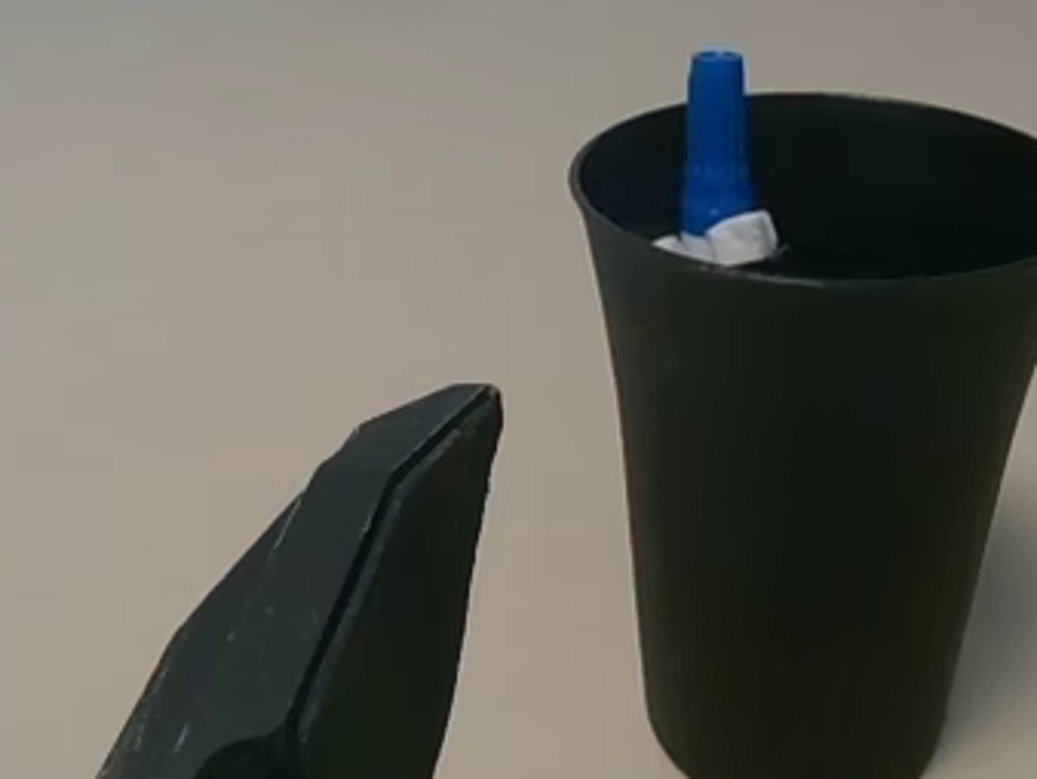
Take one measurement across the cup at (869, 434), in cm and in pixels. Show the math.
Actual size ≈ 12.7 cm
Edge pixels: (820, 95), (920, 775)
Size in the image = sqrt((920 - 820)^2 + (775 - 95)^2) = 687 px
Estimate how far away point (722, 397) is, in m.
0.168
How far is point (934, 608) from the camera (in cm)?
20.0
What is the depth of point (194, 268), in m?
0.418
